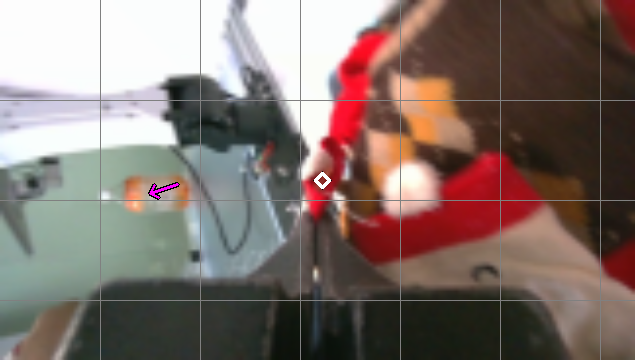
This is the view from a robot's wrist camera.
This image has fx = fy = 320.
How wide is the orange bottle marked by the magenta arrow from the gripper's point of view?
0.090 metres
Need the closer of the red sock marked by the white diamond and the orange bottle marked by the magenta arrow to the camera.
The red sock
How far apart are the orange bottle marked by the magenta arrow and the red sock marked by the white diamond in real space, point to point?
0.808 metres
